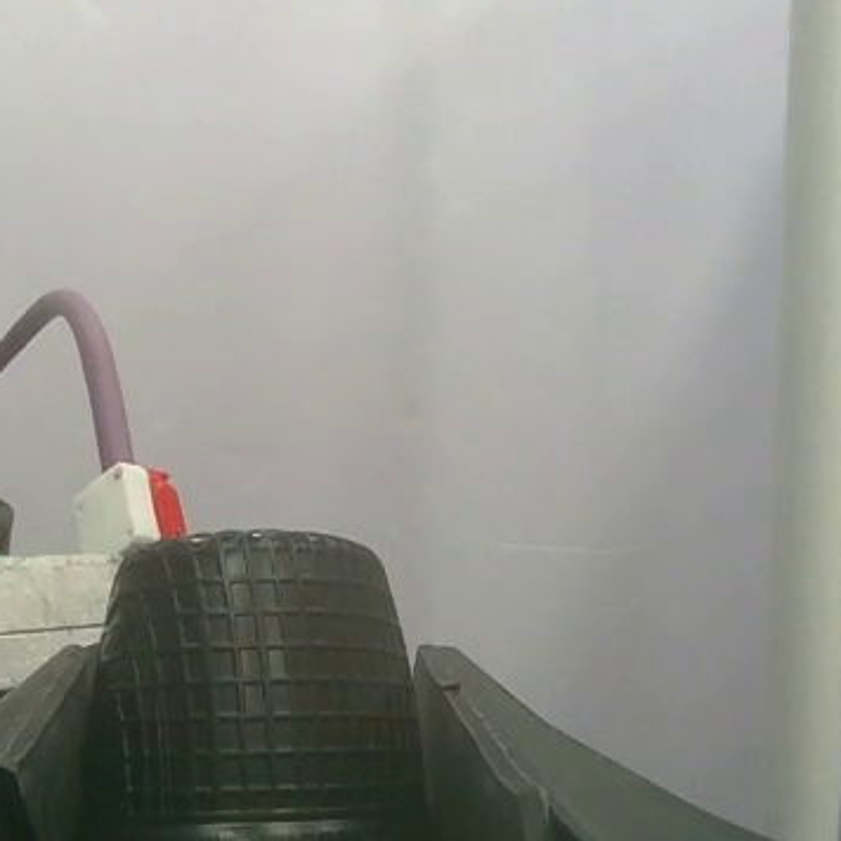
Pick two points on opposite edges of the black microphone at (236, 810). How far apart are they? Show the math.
Physical span ≈ 3.8 cm
Edges: (88, 810), (424, 810)
Apparent span = 424 − 88 = 336 px
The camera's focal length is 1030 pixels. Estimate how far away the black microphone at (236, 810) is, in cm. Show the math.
Distance from the camera = focal length × physical span ÷ apparent span = 1030 × 3.8 ÷ 336 = 11.6 cm
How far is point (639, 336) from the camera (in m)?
0.67
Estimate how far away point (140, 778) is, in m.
0.11
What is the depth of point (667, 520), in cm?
68.6
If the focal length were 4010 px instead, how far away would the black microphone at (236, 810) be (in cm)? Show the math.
Distance from the camera = focal length × physical span ÷ apparent span = 4010 × 3.8 ÷ 336 = 45.4 cm
